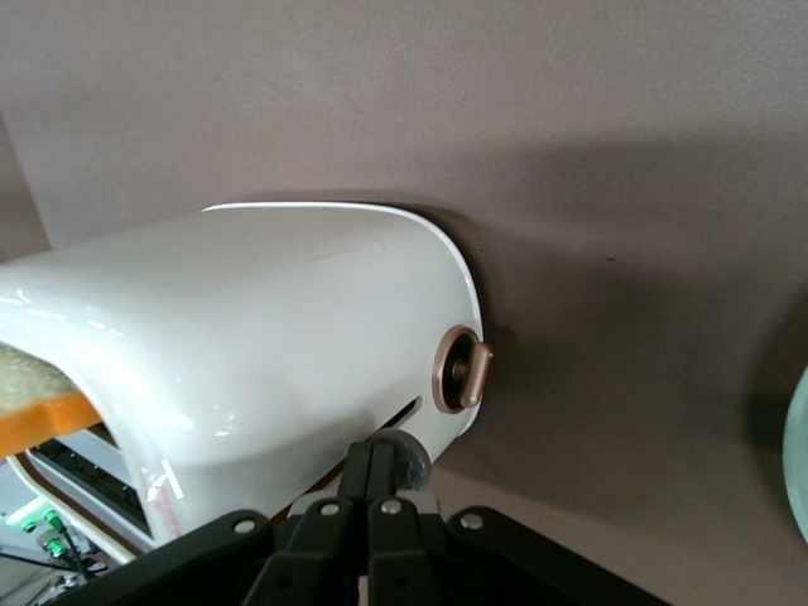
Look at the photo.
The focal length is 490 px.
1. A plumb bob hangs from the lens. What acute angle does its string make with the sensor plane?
~49 degrees.
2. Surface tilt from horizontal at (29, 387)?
~88 degrees.
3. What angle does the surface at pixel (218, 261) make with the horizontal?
~89 degrees.
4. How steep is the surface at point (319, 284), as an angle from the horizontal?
~89 degrees.
